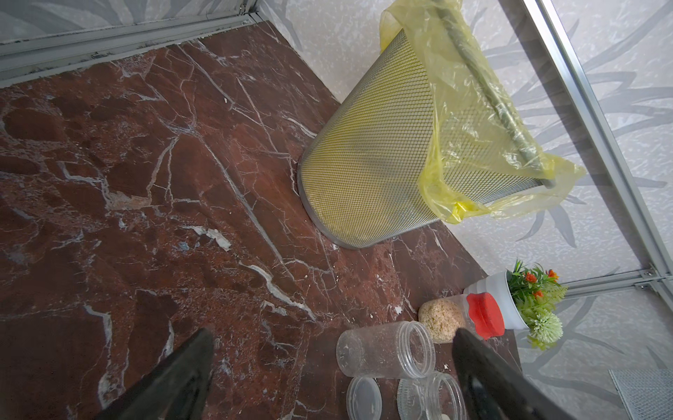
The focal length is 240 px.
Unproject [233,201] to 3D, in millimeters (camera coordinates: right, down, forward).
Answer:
(-135, -9, 312)

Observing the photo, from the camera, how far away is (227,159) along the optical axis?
0.331m

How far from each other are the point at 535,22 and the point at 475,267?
24.23 inches

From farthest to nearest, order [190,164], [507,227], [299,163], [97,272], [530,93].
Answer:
[507,227], [530,93], [299,163], [190,164], [97,272]

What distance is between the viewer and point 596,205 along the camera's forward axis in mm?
614

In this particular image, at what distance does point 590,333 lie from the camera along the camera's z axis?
69.1 cm

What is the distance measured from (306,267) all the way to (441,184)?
0.211 m

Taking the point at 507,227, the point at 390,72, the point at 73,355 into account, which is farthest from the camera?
the point at 507,227

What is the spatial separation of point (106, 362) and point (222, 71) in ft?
1.261

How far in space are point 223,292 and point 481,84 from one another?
1.010 feet

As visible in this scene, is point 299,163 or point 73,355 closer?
point 73,355

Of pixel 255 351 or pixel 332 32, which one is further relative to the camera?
pixel 332 32

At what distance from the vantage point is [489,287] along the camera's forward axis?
1.914ft

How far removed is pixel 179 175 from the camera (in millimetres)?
280

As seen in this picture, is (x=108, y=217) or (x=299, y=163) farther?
(x=299, y=163)

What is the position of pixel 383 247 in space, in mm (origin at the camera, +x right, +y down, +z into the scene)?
(100, 75, 490)

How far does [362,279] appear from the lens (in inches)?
16.26

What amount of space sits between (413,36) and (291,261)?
279 millimetres

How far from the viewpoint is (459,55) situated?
186 mm

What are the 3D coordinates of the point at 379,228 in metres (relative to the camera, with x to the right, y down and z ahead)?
(0.066, 0.027, 0.350)

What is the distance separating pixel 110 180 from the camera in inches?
9.28

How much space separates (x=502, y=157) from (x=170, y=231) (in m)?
0.331

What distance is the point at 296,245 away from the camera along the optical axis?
35.0cm
